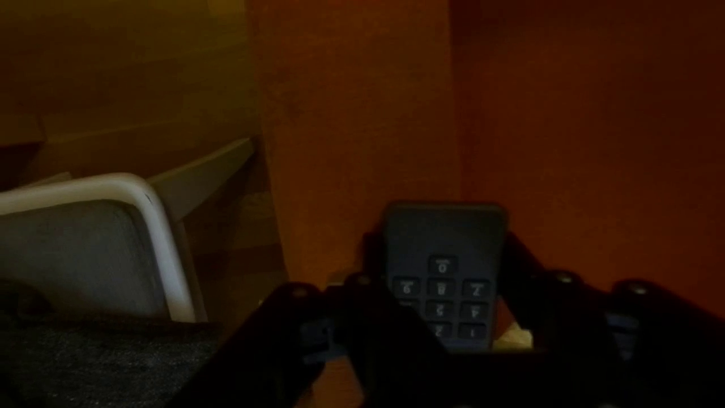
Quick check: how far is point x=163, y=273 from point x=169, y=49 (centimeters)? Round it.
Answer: 55 cm
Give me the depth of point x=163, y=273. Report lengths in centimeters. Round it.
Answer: Looks like 43 cm.
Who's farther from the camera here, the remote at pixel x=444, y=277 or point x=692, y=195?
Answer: Farther: point x=692, y=195
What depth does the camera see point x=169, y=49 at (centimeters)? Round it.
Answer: It's roughly 80 cm from the lens.
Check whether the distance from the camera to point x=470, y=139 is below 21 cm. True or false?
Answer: False
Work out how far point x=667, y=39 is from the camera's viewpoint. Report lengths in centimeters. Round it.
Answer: 34 cm, roughly.
